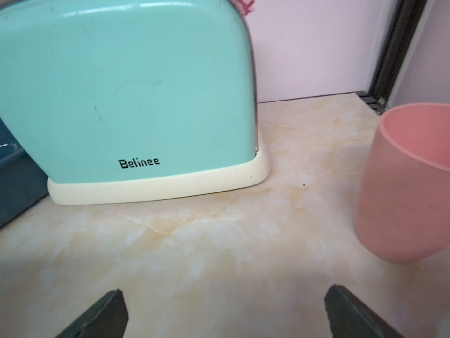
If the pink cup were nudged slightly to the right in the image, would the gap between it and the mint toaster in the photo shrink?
no
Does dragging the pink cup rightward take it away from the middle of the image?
yes
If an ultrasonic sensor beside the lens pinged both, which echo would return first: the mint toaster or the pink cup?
the pink cup
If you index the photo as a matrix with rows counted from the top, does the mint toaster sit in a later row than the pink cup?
no
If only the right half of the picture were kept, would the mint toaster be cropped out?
yes
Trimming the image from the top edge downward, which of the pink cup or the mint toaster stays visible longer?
the pink cup
